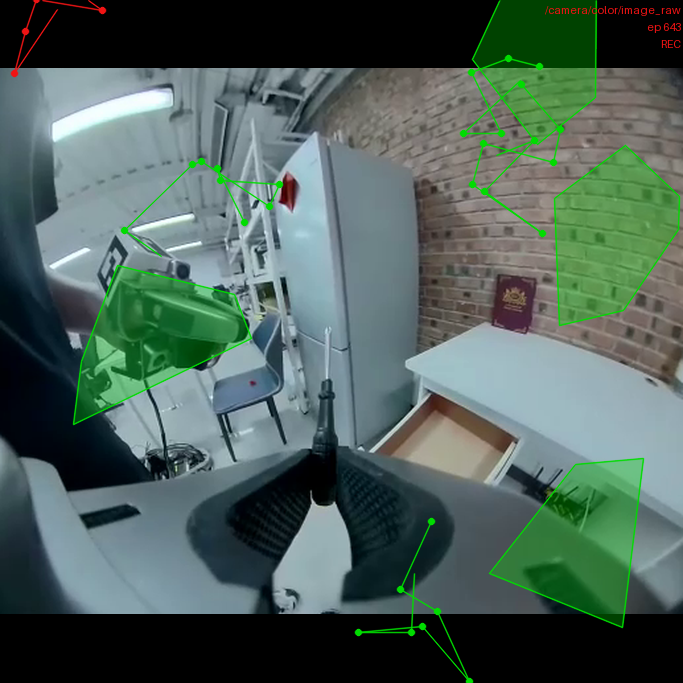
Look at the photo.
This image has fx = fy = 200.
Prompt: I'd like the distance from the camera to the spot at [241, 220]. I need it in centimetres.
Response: 159.7cm

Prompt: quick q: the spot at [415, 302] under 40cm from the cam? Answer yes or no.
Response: no

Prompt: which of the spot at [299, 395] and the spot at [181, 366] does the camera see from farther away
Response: the spot at [299, 395]

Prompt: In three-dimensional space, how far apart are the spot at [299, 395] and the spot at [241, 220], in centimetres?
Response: 168.4cm

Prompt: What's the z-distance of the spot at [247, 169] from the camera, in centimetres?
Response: 105.1cm

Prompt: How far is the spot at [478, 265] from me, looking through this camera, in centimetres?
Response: 79.6cm

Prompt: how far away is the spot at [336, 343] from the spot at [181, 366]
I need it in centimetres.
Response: 65.8cm

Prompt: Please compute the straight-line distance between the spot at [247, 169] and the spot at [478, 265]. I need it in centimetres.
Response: 154.3cm

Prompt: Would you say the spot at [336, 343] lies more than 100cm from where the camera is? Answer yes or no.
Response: no

